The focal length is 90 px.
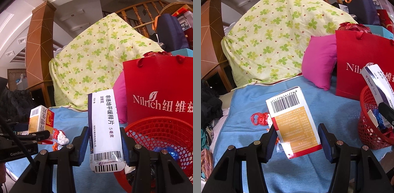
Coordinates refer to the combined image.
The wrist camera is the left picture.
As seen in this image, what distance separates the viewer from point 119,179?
0.096 metres

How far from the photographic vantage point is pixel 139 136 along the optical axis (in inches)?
9.32

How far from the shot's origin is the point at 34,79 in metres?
1.138

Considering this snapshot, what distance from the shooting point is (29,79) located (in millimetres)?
1154

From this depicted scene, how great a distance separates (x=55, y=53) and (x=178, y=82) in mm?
4563

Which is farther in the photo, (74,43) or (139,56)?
(74,43)

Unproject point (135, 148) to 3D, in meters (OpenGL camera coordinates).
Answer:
(0.034, -0.046, -0.066)

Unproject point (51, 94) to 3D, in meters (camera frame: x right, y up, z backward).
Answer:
(-0.692, 0.039, -1.276)

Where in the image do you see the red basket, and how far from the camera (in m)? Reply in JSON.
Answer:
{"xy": [175, 133], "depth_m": 0.180}

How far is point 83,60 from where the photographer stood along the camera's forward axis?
3.908 ft

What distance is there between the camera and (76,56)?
120.5 cm

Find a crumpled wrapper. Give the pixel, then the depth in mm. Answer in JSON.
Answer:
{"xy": [62, 137], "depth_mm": 388}

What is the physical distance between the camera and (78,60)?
1.204m

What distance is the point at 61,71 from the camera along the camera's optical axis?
1240 mm

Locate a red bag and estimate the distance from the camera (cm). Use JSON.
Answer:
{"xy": [166, 89], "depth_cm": 21.3}

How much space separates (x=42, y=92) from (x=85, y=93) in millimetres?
656

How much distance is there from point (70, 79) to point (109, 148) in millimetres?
1228

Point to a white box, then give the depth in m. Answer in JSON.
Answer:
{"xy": [105, 127], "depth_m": 0.105}

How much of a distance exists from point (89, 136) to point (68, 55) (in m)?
1.376

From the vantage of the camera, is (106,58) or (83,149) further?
(106,58)

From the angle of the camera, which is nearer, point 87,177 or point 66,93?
point 87,177
